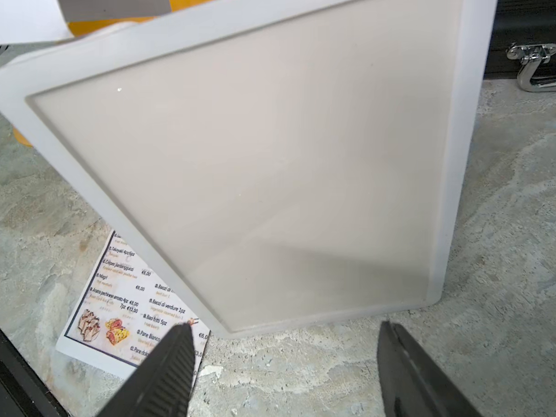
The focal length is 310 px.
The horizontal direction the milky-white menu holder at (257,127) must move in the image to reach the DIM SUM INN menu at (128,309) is left.
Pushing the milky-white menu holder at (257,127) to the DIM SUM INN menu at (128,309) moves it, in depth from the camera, farther
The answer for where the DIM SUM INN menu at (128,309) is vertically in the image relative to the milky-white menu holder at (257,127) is down.
